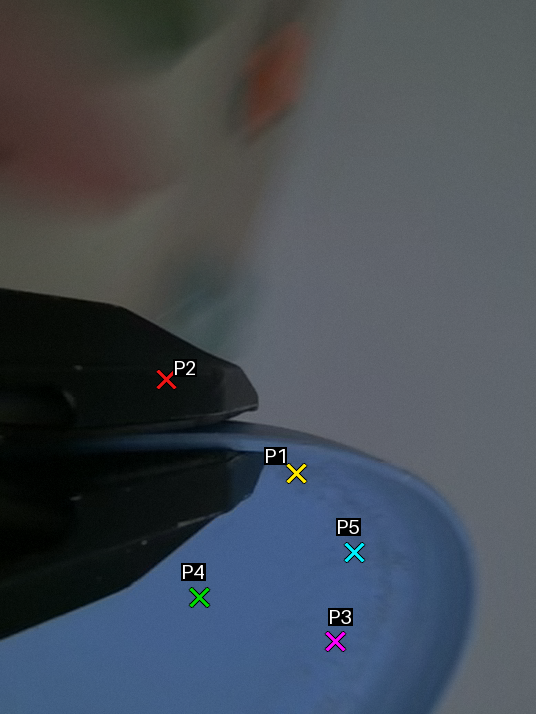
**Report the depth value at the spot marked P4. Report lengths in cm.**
13.8 cm from the camera.

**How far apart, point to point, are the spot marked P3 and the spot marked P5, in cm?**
The distance is about 4.1 cm.

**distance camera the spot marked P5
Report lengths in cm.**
About 14.7 cm.

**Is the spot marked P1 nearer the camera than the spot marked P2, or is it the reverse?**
That would be the spot marked P2.

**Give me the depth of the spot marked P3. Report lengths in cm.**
Depth: 16.7 cm.

